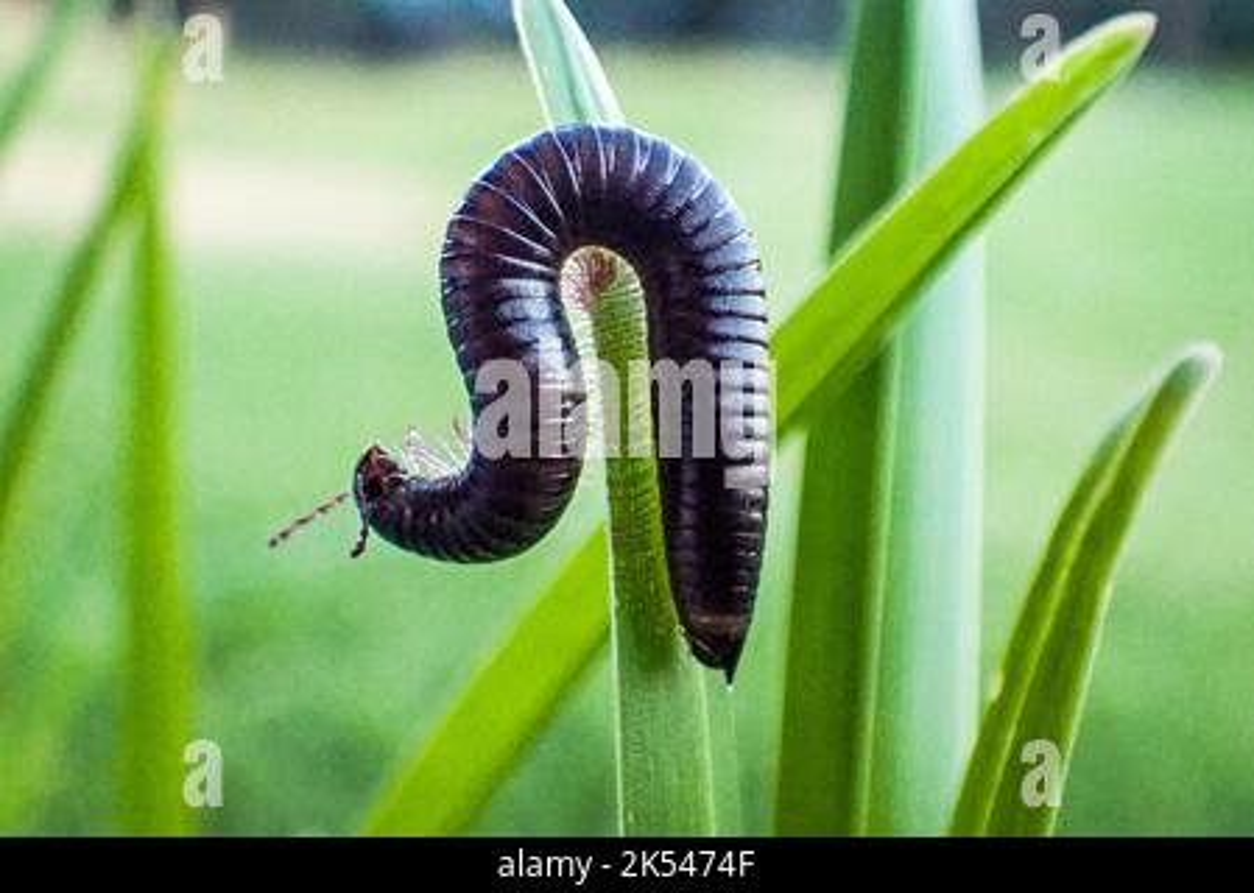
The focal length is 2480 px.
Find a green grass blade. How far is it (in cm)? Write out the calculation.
Position in the image: (839, 308)
Endpoints: (414, 805), (1129, 18)
Span in pixels = √((1129 − 414)² + (805 − 18)²) = 1063 px
Real span ≈ 4.4 cm
Distance from the camera = focal length × real span / span in pixels = 2480 × 4.4 / 1063 = 10.3 cm
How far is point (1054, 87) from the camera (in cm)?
10.2
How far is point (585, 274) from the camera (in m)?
0.10
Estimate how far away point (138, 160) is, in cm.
12.3
